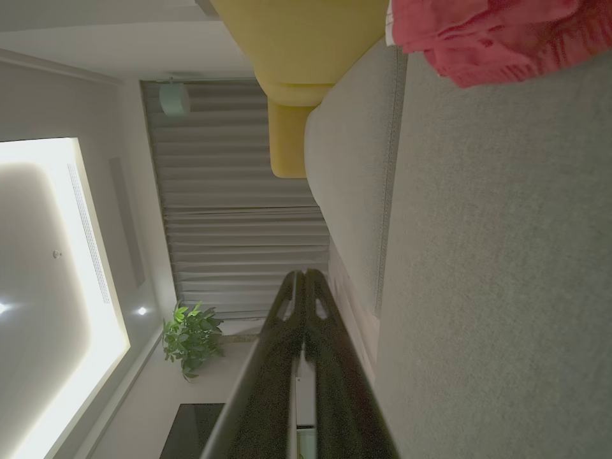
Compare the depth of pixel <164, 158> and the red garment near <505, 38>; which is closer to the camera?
the red garment near <505, 38>
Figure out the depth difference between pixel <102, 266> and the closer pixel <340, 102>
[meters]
about 2.12 meters
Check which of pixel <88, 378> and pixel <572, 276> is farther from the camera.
pixel <88, 378>
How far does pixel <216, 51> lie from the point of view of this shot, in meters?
about 2.27 meters
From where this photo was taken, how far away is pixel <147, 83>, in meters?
about 3.43 meters
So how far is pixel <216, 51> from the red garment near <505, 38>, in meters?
about 2.55 meters
